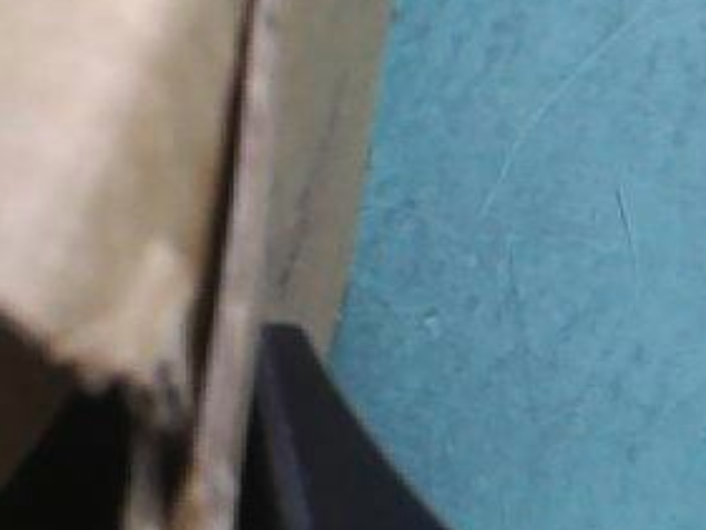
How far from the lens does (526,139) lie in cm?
28.1

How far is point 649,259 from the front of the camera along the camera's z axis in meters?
0.271

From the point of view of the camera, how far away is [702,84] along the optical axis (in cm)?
28.7

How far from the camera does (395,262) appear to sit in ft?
0.880

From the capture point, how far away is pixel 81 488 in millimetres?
89

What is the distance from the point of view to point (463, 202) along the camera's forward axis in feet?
0.900

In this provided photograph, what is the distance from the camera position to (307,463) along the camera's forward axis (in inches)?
3.72

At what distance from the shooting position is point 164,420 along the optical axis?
0.092 metres

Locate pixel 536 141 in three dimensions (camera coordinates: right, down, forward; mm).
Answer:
(40, -27, 281)

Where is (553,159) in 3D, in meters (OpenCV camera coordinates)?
(0.044, -0.023, 0.279)

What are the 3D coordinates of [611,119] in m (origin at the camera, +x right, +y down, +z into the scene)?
(0.057, -0.033, 0.283)

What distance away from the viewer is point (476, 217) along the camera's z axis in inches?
10.75
